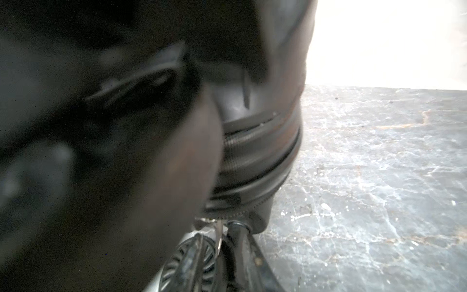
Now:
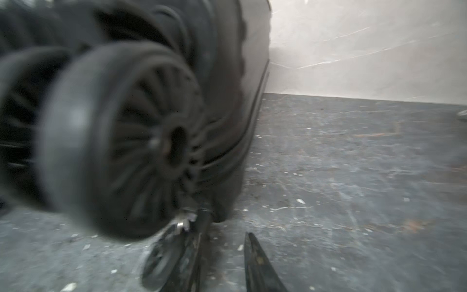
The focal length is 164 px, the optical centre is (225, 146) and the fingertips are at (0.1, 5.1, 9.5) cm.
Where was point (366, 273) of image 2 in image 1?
out of view
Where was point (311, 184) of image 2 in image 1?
[336, 185]
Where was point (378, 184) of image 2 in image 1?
[415, 184]
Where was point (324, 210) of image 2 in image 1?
[355, 217]
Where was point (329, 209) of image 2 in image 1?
[362, 216]
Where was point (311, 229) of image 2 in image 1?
[344, 242]
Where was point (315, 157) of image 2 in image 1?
[335, 152]
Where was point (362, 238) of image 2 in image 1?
[409, 254]
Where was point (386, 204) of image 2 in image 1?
[429, 209]
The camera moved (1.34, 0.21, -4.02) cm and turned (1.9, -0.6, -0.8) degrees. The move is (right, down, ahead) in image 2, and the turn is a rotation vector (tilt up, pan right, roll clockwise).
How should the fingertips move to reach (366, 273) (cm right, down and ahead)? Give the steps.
Same point in image 1: out of view, so can't triangulate
Estimated depth ≈ 16.4 cm
Right of the camera ≈ 14.2 cm
Down from the camera ≈ 12.0 cm
From the fingertips = (right, down, depth) − fingertips = (14.2, 12.0, 16.4) − (0.1, 5.1, 9.5) = (14.1, 6.9, 6.9) cm
Would the fingertips close on that exact spot? no
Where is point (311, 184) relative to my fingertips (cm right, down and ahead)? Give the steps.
Same point in image 1: (336, 185)
Lens distortion: small
Without the rotation = (336, 185) rotated by (-1.9, 0.6, 0.8) degrees = (339, 193)
Parallax in x = 339 − 311 = 28 px
Pixels from centre = 339 − 225 = 114 px
Depth = (focal length × move right − pixels from centre × move ahead) / parallax = (164 × 1.34 − 114 × (-4.02)) / 28 = (219.76 − (-458.28)) / 28 = 678.04 / 28 = 24.2 cm
Right of the camera ≈ 12.7 cm
Down from the camera ≈ 5.3 cm
From the fingertips = (right, down, depth) − fingertips = (12.7, 5.3, 24.2) − (0.1, 5.1, 9.5) = (12.6, 0.2, 14.7) cm
Would the fingertips close on that exact spot? no
